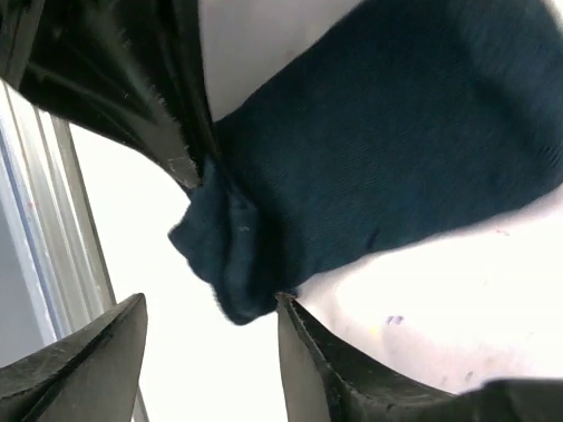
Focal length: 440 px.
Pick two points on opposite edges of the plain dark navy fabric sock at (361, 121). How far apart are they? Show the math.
True size ~ 8.3 cm
Edges: (325, 35), (413, 242)
Size in the image = sqrt((413 - 325)**2 + (242 - 35)**2) = 225 px
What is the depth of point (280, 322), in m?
0.14
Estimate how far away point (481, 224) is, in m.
0.15
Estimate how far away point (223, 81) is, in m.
0.20
